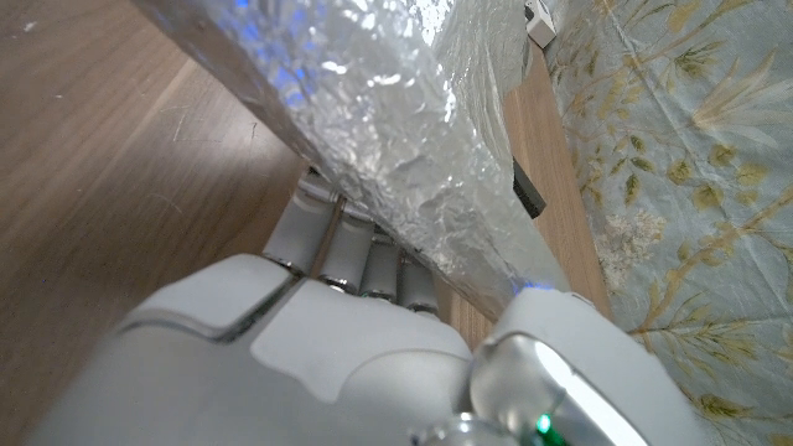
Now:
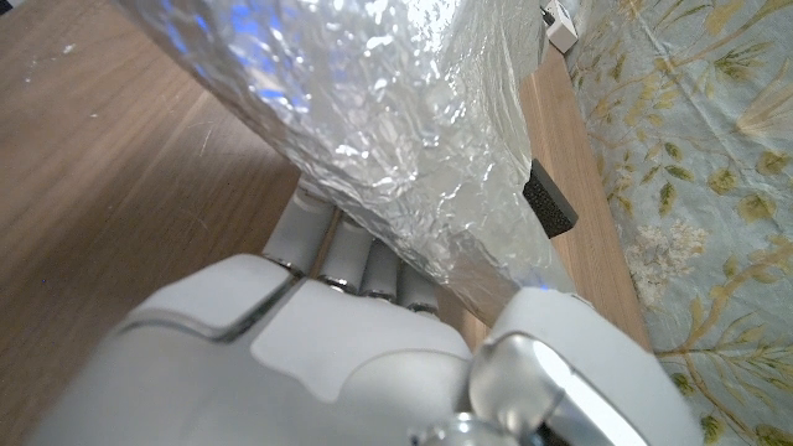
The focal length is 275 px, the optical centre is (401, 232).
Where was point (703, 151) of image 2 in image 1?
[663, 144]
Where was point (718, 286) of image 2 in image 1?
[672, 270]
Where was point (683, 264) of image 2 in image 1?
[644, 250]
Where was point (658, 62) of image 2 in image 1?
[626, 58]
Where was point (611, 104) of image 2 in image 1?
[585, 99]
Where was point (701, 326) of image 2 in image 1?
[658, 307]
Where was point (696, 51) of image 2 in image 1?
[660, 48]
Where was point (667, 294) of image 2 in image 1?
[630, 278]
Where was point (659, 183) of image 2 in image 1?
[625, 175]
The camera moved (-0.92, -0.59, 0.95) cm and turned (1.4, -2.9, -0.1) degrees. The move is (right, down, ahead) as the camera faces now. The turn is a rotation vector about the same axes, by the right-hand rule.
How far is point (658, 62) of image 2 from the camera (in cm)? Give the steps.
Match in image 1: (626, 58)
Lens distortion: small, but non-square pixels can throw off triangulation
Estimated depth ≈ 48.8 cm
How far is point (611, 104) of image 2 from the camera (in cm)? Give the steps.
Match in image 1: (585, 99)
Lens distortion: small, but non-square pixels can throw off triangulation
Estimated depth ≈ 56.8 cm
